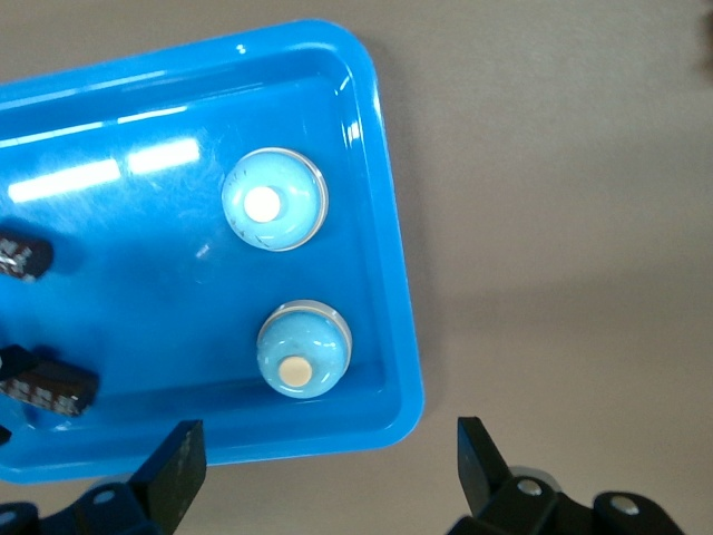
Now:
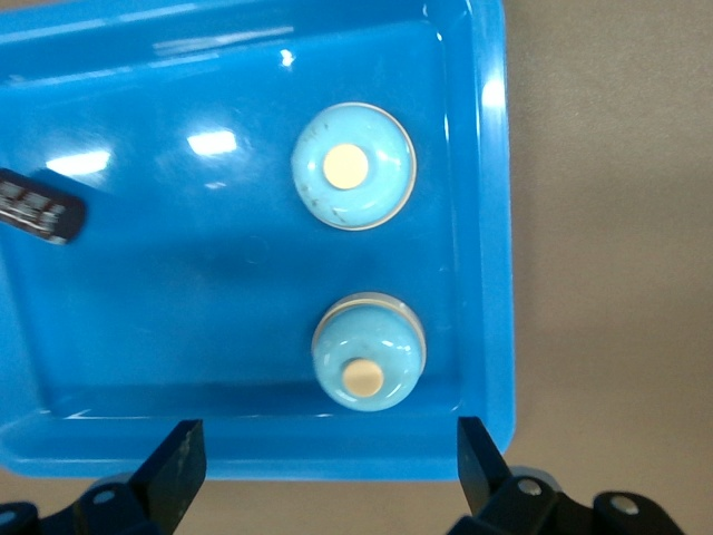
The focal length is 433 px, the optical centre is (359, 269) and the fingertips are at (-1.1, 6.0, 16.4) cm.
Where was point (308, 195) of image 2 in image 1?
[236, 228]
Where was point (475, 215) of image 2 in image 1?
[373, 232]
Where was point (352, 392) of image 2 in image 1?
[289, 384]
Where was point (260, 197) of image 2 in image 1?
[201, 228]
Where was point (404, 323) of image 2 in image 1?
[329, 324]
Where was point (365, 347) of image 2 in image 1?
[296, 346]
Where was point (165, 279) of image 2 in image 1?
[128, 303]
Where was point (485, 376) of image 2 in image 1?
[396, 360]
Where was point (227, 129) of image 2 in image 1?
[169, 174]
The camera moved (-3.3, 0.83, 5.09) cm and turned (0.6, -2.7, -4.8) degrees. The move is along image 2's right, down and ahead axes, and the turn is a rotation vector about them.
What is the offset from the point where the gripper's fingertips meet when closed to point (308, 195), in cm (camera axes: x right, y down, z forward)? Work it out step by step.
Match in image 1: (236, 228)
Lens distortion: small
With the camera's turn undone = (236, 228) rotated by (-0.6, 2.7, 4.8) degrees = (261, 224)
Parallax in x = 261 - 308 = -47 px
Pixels from centre = 261 - 359 = -98 px
Depth = (focal length × move right - pixels from centre × move ahead) / parallax = (433 × (-3.3) - (-98) × 5.09) / (-47) = (-1428.9 - (-498.82)) / (-47) = -930.08 / (-47) = 19.8 cm
Right of the camera = (x - centre x) × depth / focal length = (308 - 359) × 19.8 / 433 = -2.3 cm
Down from the camera = (y - centre y) × depth / focal length = (195 - 269) × 19.8 / 433 = -3.4 cm
From the fingertips = (right, down, depth) - fingertips = (-2.3, -3.4, 19.8) - (-1.1, 6.0, 16.4) = (-1.2, -9.4, 3.4) cm
Would the fingertips close on that exact spot? no
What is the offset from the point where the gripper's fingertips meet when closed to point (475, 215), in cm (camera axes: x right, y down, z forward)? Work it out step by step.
Match in image 1: (373, 232)
Lens distortion: small
With the camera's turn undone = (373, 232) rotated by (-0.6, 2.7, 4.8) degrees = (396, 239)
Parallax in x = 396 - 475 = -79 px
Pixels from centre = 396 - 359 = 37 px
Depth = (focal length × move right - pixels from centre × move ahead) / parallax = (433 × (-3.3) - 37 × 5.09) / (-79) = (-1428.9 - 188.33) / (-79) = -1617.23 / (-79) = 20.5 cm
Right of the camera = (x - centre x) × depth / focal length = (475 - 359) × 20.5 / 433 = 5.5 cm
Down from the camera = (y - centre y) × depth / focal length = (215 - 269) × 20.5 / 433 = -2.6 cm
From the fingertips = (right, down, depth) - fingertips = (5.5, -2.6, 20.5) - (-1.1, 6.0, 16.4) = (6.6, -8.6, 4.1) cm
Would the fingertips close on that exact spot? no
